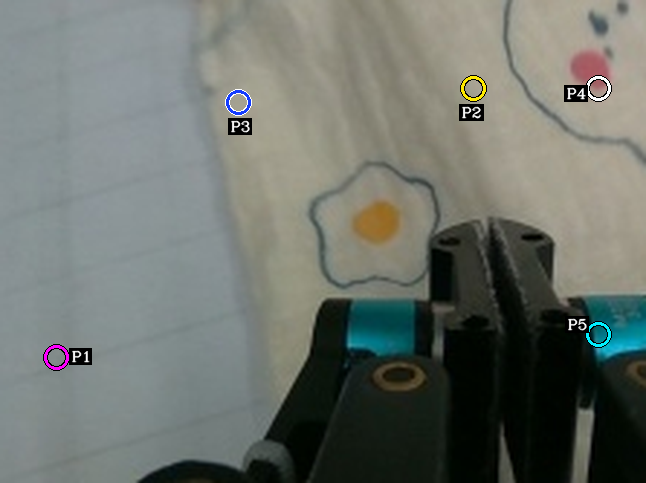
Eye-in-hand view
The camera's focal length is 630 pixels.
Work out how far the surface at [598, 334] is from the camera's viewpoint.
7.4 centimetres
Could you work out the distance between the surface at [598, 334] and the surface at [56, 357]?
10.5 centimetres
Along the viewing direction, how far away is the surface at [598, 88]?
13.6 centimetres
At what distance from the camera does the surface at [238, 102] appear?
15.5 centimetres
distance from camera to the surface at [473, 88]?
12.2 centimetres
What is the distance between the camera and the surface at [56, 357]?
13.4 centimetres
